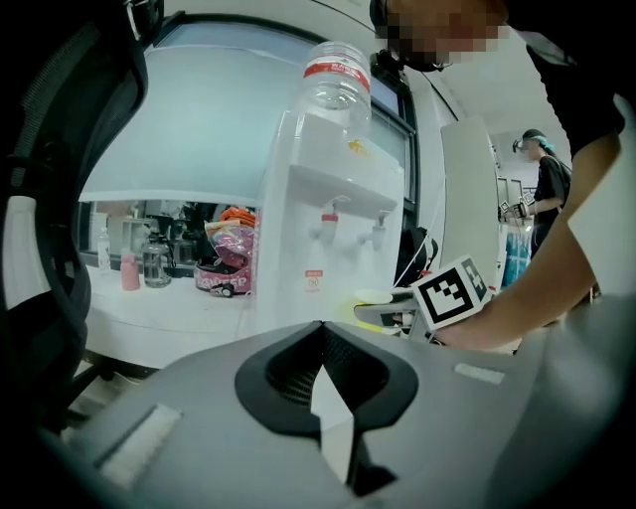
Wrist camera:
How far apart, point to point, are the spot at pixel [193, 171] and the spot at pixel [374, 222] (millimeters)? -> about 860 mm
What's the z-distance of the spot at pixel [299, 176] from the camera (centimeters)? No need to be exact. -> about 20 cm
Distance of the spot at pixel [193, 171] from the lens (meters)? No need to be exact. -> about 0.56 m
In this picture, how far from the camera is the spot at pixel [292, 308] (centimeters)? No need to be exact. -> about 24 cm
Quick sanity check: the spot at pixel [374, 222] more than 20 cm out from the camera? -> yes
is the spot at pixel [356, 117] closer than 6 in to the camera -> no
